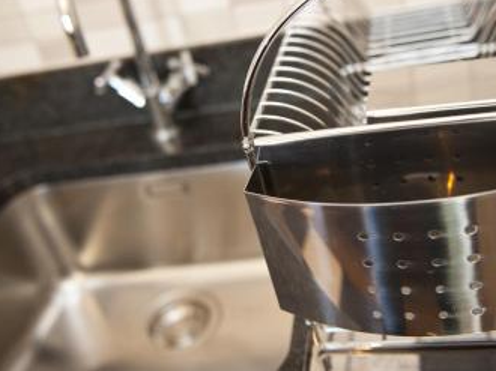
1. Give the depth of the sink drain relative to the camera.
Maybe 1.133 metres.
